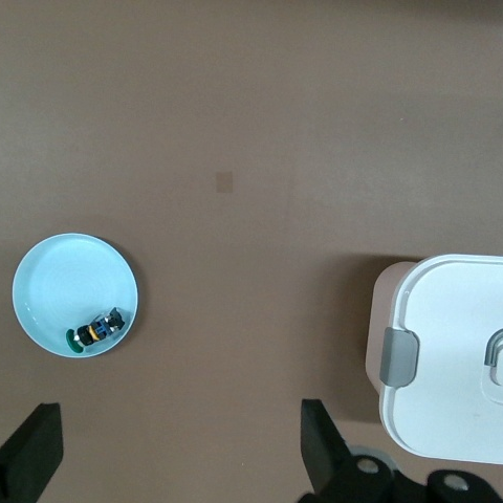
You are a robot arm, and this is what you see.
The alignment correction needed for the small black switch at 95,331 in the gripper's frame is 15.2 centimeters to the left and 8.1 centimeters down.
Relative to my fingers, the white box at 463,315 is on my right.
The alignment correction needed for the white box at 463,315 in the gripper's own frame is 28.9 centimeters to the right and 2.8 centimeters down.
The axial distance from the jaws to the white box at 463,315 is 27.7 centimeters.
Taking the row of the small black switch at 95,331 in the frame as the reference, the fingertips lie below it.
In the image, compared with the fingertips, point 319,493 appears lower.
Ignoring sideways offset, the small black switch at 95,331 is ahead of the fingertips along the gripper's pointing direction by 40.5 centimeters.
